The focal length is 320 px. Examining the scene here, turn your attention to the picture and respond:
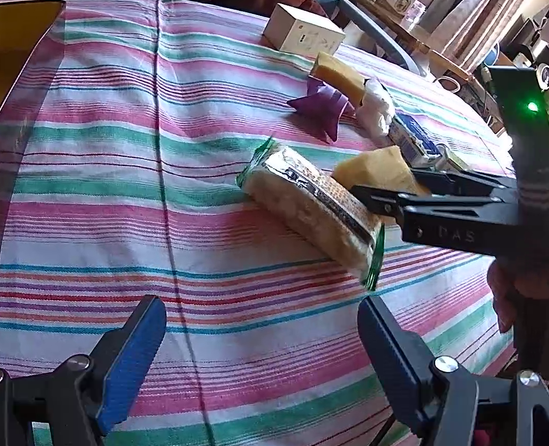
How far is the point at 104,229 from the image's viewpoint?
0.149 meters

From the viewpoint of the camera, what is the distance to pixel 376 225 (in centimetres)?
20.6

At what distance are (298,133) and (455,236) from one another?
0.545ft

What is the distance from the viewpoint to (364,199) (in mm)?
216

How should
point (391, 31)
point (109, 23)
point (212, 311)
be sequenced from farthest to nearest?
1. point (391, 31)
2. point (109, 23)
3. point (212, 311)

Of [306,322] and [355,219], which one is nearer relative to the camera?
[306,322]

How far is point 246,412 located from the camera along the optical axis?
13.1 cm

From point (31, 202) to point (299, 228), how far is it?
159 mm

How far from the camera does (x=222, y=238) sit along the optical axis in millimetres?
179

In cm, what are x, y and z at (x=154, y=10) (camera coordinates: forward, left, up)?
(31.8, 15.0, 27.1)

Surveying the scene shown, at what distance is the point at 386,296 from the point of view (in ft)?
0.669

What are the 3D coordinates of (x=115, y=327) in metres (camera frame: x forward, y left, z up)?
(0.125, 0.071, -0.048)

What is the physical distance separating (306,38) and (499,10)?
5.512ft

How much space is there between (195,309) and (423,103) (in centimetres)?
55.6

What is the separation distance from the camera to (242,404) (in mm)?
133

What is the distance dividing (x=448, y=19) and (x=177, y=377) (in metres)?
1.941

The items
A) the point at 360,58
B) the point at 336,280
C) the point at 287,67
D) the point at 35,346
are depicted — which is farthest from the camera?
the point at 360,58

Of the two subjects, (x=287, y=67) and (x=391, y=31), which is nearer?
(x=287, y=67)

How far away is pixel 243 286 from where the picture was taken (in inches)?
6.61

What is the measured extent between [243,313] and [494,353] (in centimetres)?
25.2

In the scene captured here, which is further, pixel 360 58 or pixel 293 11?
pixel 360 58

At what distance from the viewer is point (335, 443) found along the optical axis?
138 mm

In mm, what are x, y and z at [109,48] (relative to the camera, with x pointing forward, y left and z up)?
(227, 147, 157)
